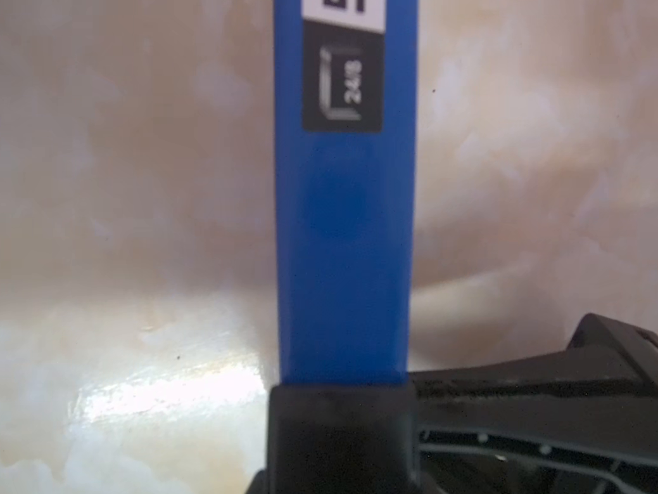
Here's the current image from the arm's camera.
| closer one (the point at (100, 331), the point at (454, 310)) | point at (100, 331) |
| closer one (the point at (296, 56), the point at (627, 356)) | point at (296, 56) |
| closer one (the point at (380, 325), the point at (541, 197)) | point at (380, 325) |
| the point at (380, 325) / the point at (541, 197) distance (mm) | 129 |
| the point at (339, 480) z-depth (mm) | 71 |
